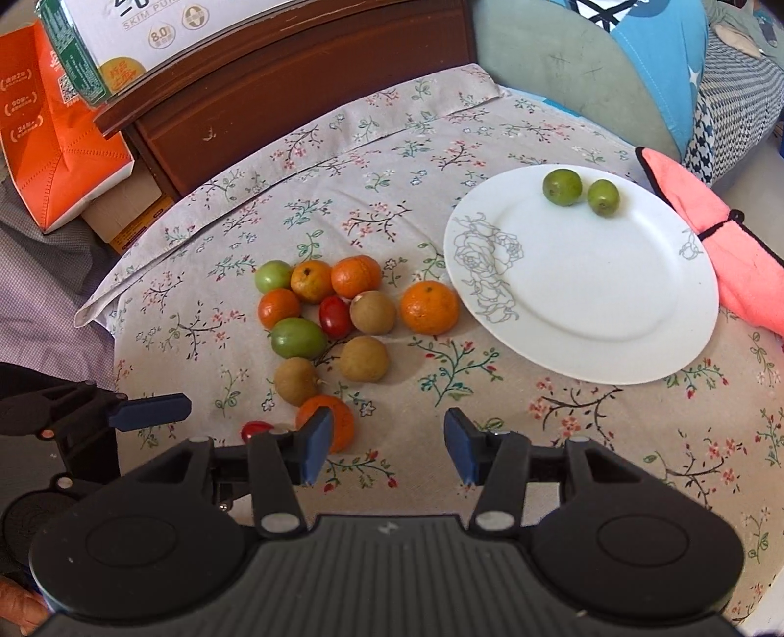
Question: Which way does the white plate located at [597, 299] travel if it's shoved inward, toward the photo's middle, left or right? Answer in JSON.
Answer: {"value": "left"}

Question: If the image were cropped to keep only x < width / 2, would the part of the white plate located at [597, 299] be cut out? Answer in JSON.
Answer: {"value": "yes"}

